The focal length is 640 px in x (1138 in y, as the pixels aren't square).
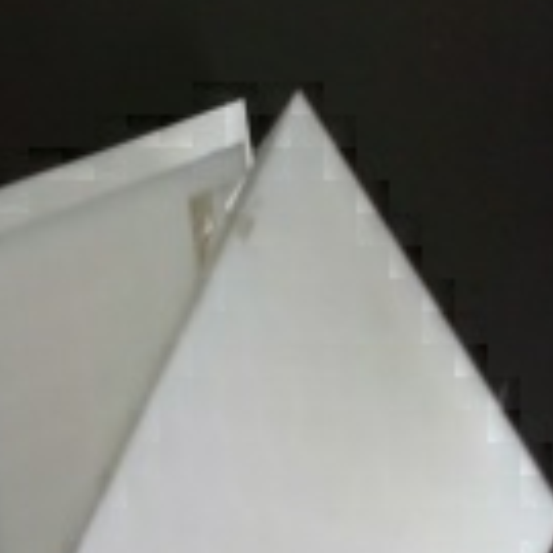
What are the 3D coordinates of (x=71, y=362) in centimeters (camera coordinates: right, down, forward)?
(-3.9, 0.9, 11.9)

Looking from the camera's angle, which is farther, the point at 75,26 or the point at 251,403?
the point at 75,26

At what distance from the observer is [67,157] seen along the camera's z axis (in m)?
0.251

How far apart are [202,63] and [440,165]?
0.104 m

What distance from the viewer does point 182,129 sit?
23.5 cm

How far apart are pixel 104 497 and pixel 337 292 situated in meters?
0.039

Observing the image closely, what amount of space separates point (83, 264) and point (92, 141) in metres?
0.141

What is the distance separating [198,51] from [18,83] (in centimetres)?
7.1

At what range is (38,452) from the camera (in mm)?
117

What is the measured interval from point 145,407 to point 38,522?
0.037 meters

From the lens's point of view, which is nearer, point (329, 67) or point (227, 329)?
point (227, 329)

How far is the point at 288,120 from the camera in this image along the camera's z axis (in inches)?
3.87

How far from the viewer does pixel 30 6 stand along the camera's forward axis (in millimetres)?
250

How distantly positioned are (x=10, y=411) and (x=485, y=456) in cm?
8.3

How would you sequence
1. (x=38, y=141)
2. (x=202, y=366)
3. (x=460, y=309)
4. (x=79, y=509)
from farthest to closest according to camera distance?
(x=460, y=309) → (x=38, y=141) → (x=79, y=509) → (x=202, y=366)

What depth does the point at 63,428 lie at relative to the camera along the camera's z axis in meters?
0.118

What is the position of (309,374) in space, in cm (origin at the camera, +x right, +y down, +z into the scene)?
(0.5, 0.8, 9.8)

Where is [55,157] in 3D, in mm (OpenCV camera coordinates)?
(-87, -26, 250)

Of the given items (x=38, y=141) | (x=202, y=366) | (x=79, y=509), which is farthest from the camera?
(x=38, y=141)

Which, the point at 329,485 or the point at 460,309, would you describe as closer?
the point at 329,485

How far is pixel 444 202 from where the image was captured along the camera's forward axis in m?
0.284

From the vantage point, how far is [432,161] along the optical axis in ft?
0.929

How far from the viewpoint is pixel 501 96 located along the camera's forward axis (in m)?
0.291
